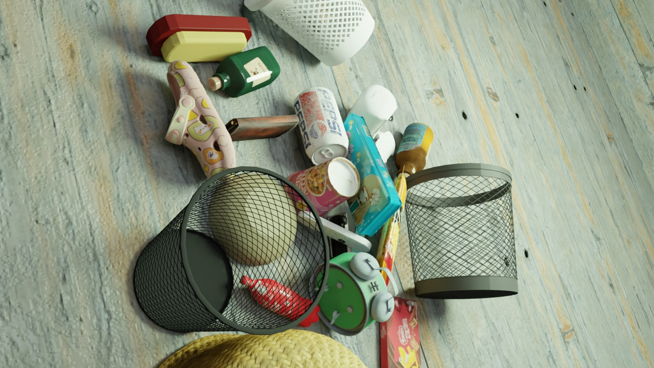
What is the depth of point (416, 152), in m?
0.995
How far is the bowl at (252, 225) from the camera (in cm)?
74.1
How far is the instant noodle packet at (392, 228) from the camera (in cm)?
85.8
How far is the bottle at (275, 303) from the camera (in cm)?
72.0
